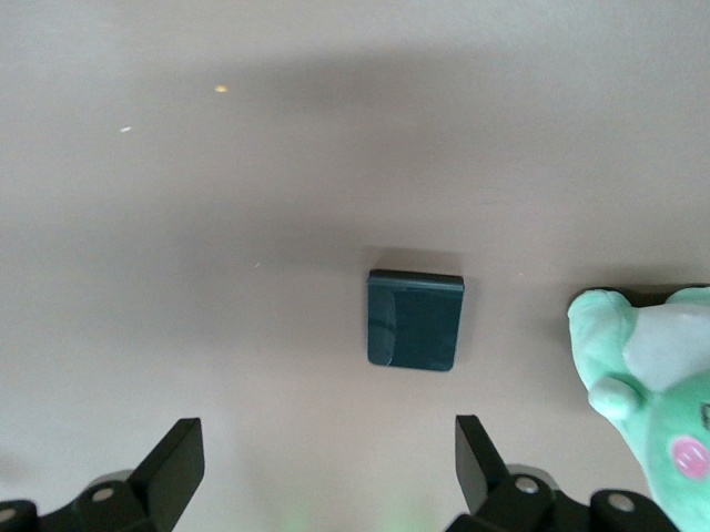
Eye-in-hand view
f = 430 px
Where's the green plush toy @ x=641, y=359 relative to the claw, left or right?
My answer: right.
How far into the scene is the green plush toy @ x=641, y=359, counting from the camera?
0.24 m from the camera.
